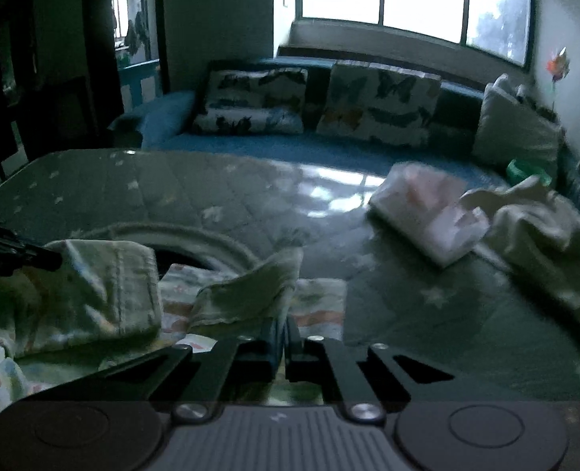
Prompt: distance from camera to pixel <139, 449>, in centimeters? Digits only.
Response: 4

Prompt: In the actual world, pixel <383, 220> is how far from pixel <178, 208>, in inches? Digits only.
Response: 9

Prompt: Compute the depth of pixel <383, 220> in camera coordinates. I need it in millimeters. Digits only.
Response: 330

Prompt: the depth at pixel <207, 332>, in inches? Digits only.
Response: 7

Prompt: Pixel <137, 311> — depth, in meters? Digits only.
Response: 0.19

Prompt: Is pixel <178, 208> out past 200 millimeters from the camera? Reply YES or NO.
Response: YES.

